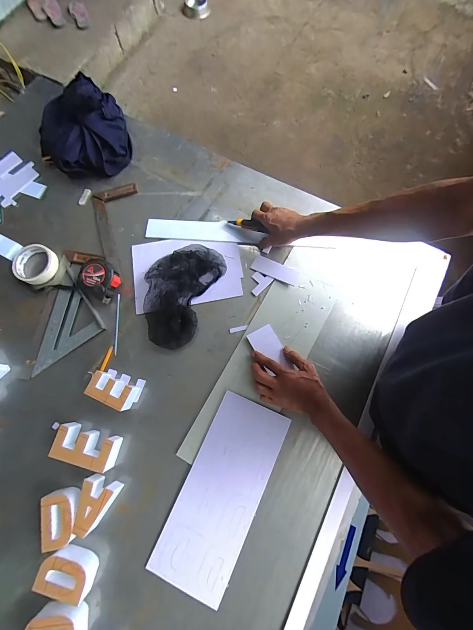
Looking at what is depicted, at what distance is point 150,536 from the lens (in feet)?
1.669

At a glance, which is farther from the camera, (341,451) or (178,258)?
(178,258)

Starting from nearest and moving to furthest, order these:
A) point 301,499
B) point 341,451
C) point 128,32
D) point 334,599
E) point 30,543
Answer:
point 341,451, point 301,499, point 30,543, point 334,599, point 128,32

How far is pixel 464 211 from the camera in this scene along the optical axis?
1.153 feet

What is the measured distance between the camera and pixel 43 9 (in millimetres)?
1673

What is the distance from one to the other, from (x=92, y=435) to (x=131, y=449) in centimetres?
7.9

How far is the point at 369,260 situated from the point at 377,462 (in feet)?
1.398

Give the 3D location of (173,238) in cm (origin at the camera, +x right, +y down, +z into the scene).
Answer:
(-15.0, -18.3, 66.1)

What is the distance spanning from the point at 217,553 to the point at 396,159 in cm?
204.6

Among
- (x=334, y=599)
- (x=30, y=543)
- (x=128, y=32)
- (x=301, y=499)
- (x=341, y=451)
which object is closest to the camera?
(x=341, y=451)

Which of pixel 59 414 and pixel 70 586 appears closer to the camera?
pixel 70 586

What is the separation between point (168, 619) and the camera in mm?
469

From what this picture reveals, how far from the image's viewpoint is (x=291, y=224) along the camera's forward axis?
553mm

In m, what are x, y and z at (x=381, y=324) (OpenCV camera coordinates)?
(0.317, 0.020, 0.609)

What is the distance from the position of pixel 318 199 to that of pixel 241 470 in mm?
635

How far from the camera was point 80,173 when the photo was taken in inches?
27.12

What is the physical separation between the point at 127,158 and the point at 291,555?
93.3cm

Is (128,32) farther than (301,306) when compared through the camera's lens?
Yes

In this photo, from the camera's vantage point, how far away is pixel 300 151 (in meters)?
1.659

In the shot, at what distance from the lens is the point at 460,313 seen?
0.331 meters

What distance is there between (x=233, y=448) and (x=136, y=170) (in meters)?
0.709

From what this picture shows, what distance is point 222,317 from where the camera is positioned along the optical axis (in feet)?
1.996

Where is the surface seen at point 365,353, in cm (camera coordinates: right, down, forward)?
(27.2, 8.2, 58.9)
